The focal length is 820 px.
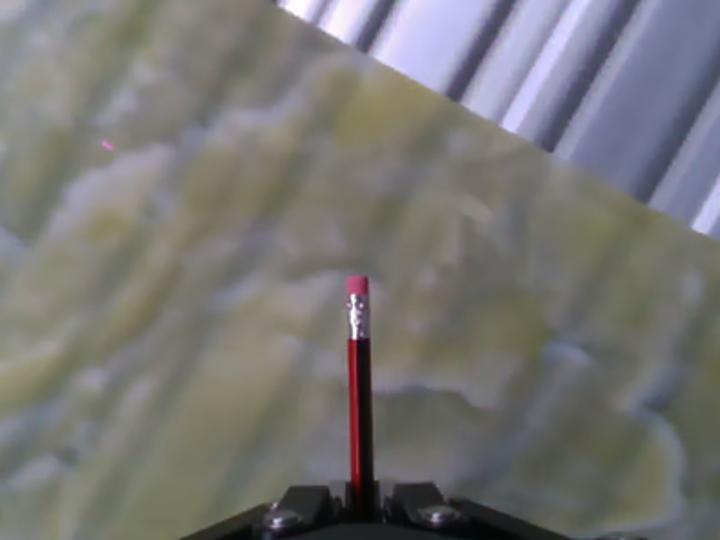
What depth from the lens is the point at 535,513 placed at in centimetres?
30.1

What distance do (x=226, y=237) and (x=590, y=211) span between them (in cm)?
13.6

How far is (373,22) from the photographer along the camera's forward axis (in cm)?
30.8

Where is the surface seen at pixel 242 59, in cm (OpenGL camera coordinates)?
(-4.4, 8.0, -31.1)

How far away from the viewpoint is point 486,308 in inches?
11.91

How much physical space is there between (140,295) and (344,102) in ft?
0.348

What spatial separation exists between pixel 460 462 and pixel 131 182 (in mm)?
163

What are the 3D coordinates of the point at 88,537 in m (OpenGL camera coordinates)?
(-0.103, -0.101, -0.315)

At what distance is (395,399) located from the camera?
1.002ft

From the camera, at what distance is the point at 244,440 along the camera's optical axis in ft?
1.019

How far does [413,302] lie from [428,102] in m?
0.075

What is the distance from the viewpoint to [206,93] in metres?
0.312

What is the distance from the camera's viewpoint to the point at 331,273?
0.308 m

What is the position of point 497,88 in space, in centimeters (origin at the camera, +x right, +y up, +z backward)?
(5.1, 6.8, -30.4)

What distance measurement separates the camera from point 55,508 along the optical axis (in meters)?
0.316

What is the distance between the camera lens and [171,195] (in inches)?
12.32

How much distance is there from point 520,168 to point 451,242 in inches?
1.47

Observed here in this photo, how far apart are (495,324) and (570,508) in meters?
0.072
